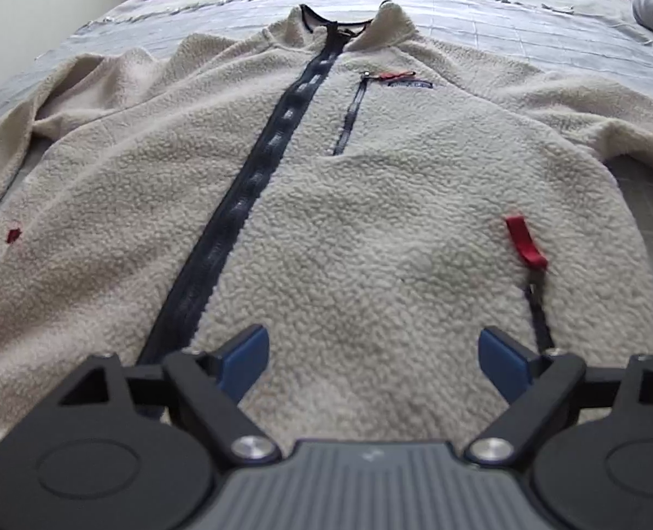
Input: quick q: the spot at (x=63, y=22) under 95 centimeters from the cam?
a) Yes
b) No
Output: b) No
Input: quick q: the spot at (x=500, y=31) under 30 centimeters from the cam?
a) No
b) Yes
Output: a) No
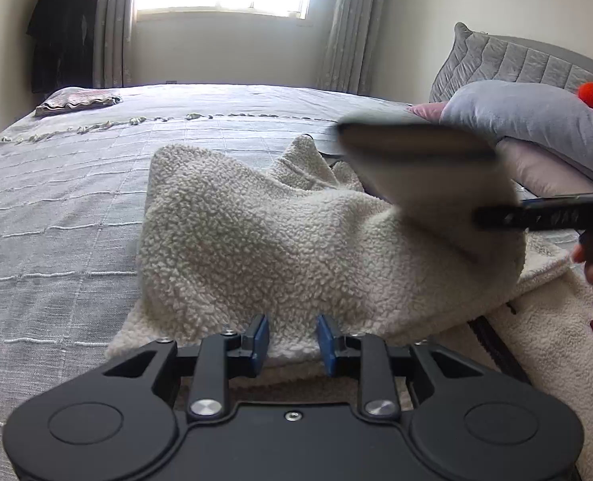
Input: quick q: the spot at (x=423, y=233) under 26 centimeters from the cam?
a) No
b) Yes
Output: b) Yes
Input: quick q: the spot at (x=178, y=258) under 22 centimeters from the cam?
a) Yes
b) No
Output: a) Yes
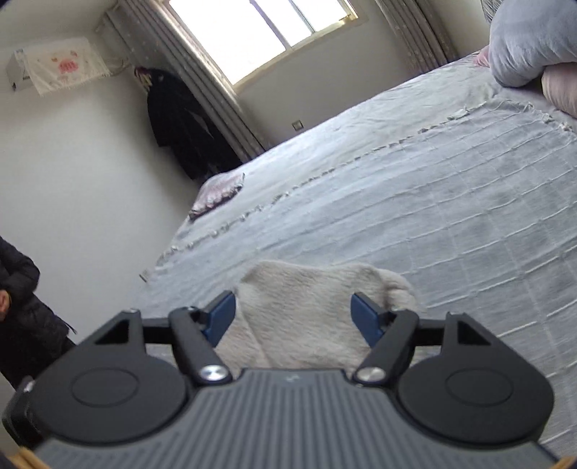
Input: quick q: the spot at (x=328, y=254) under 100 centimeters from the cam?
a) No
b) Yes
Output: b) Yes
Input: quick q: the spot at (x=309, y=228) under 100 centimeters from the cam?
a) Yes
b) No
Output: a) Yes
